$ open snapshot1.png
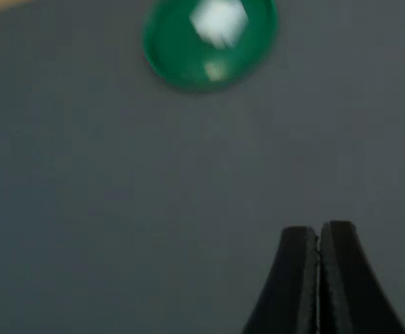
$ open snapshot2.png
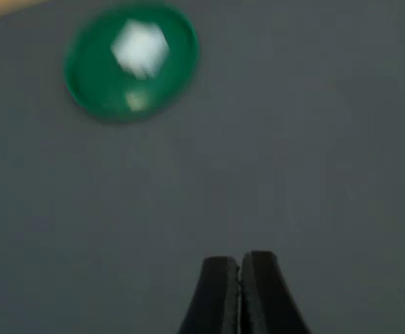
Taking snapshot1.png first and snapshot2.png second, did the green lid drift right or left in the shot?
left

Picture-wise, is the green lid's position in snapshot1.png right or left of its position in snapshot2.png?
right

